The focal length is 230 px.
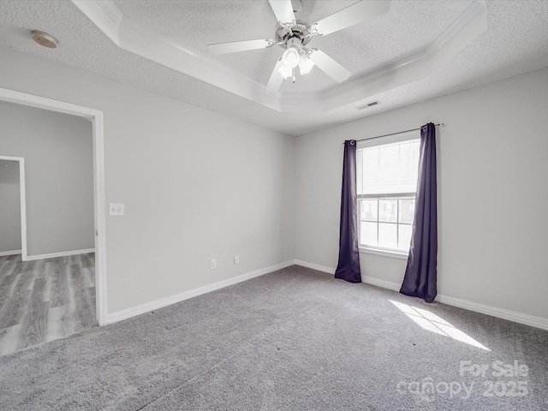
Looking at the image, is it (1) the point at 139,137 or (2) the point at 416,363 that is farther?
(1) the point at 139,137

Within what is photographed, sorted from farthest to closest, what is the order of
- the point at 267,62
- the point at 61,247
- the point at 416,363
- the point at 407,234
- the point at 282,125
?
the point at 61,247, the point at 282,125, the point at 407,234, the point at 267,62, the point at 416,363

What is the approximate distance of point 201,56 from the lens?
89.0 inches

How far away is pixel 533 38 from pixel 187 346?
12.2 feet

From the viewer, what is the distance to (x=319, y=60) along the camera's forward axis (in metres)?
1.79

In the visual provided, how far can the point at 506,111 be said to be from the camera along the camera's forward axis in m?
2.35

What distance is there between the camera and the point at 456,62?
205 cm

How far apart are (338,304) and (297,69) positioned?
2.76m

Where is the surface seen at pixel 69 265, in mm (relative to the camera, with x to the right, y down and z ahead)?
(-3830, 1116, 4277)

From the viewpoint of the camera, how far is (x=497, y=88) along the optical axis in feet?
7.86

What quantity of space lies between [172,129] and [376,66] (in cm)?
243

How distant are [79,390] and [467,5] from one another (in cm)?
378

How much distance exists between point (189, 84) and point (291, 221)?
281 cm

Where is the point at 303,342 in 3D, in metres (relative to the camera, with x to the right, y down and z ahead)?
(0.26, 1.21, 2.02)

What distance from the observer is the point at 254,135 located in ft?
12.0

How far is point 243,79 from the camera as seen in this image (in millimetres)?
2658

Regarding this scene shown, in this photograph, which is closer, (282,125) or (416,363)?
(416,363)

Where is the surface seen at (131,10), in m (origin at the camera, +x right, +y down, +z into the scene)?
(-1.08, -1.48, 1.73)

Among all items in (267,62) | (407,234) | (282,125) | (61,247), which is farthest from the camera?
(61,247)

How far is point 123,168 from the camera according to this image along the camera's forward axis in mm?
2395

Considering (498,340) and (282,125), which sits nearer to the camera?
(498,340)

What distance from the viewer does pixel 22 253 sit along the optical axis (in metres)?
4.40

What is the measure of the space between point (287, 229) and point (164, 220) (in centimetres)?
224
